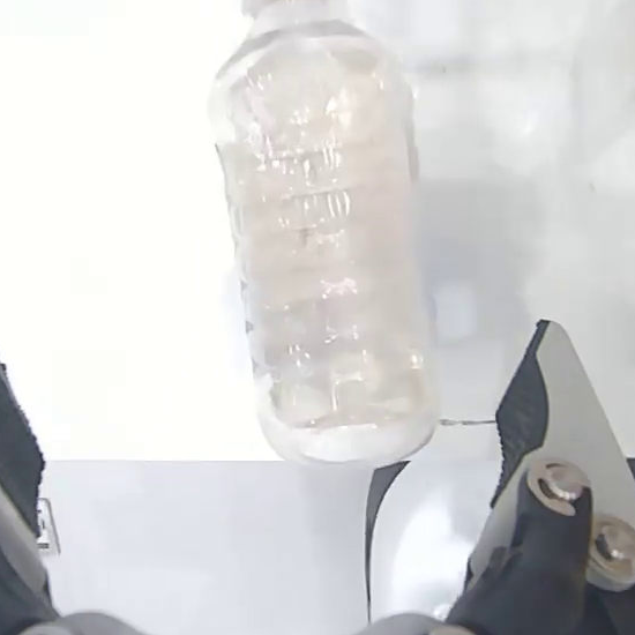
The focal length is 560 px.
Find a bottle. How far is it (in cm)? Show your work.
Location: (312, 105)
Endpoints: (227, 199), (412, 185)
Size in pixels = sqrt((412 - 227)^2 + (199 - 185)^2) = 186 px
True size: about 6.6 cm
Distance from the camera = focal length * true size / size in pixels = 560 * 6.6 / 186 = 19.9 cm
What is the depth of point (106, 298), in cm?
25.2
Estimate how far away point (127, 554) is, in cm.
102.9
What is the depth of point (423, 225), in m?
0.224
